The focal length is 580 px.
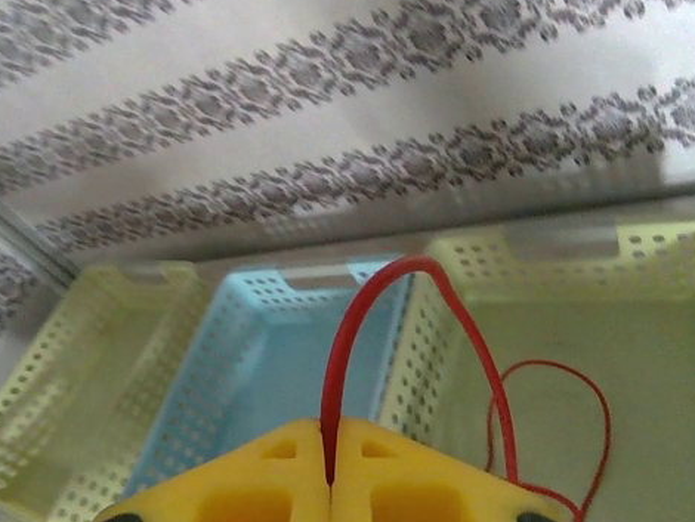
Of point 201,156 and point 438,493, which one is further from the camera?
point 201,156

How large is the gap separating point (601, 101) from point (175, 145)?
437mm

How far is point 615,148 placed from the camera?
51.6 centimetres

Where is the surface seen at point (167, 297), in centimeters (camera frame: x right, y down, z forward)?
(-22.2, 4.5, 71.2)

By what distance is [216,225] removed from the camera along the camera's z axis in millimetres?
747

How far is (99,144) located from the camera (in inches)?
26.49

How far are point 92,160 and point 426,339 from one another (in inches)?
18.84

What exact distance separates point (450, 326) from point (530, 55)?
0.764 ft

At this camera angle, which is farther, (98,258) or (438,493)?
(98,258)

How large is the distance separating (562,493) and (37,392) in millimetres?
582

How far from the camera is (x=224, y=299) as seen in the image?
584 millimetres

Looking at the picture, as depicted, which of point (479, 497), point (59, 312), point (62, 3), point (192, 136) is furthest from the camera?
point (59, 312)

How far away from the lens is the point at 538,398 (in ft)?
1.490

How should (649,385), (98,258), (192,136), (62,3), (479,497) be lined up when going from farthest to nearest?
1. (98,258)
2. (192,136)
3. (62,3)
4. (649,385)
5. (479,497)

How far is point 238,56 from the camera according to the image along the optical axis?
0.530m

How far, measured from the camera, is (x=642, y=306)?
1.519 feet

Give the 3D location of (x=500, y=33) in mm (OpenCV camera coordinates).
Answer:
(121, -180, 456)

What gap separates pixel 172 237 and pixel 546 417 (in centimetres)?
54.4

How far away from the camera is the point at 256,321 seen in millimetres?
621

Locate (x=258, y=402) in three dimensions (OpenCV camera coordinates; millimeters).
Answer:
(-89, 139, 577)

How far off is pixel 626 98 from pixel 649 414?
0.247 m

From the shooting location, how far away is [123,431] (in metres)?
0.556

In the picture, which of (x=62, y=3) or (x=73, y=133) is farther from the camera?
(x=73, y=133)
